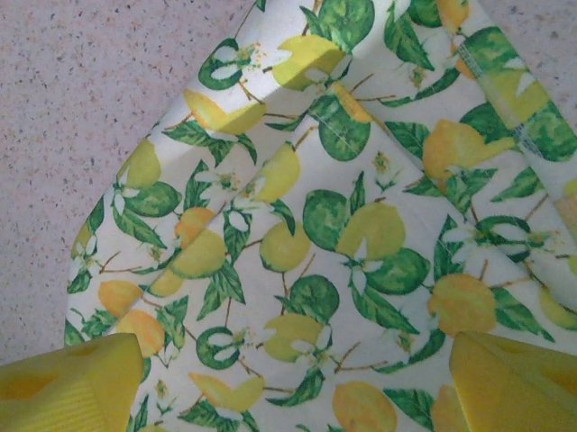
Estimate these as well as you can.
In this image, the depth of the printed cloth located at (x=306, y=234) is roughly 5.4 inches.
Weighing point (x=117, y=90) against point (x=6, y=179) for camera distance, the nearer is point (x=117, y=90).
By my estimate, point (x=265, y=368) is 5.7 inches from the camera.
Point (x=292, y=264) appears at a camera distance of 5.5 inches.
The camera sees point (x=338, y=412) at a depth of 5.4 inches.
Relative to the camera, point (x=251, y=82) sits at a depth of 4.9 inches.
Point (x=296, y=410) lies at roughly 5.5 inches from the camera.
